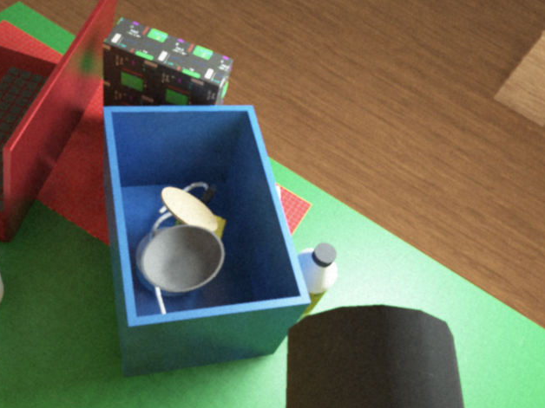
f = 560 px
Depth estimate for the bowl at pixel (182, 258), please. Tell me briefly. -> Roughly 27.2 inches.
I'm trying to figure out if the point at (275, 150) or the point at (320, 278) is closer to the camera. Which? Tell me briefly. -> It looks like the point at (320, 278) is nearer.
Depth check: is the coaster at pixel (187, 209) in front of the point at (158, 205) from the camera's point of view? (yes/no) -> yes
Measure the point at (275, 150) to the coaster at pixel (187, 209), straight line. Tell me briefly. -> Roughly 44.7 inches.
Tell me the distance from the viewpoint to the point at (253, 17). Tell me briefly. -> It's roughly 86.8 inches from the lens.
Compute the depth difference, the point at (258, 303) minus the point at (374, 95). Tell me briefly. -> I'd say -59.1 inches.
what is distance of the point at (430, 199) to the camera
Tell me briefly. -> It's about 74.2 inches away.
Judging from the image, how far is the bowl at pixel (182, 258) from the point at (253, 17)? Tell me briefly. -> Roughly 67.3 inches in a straight line.
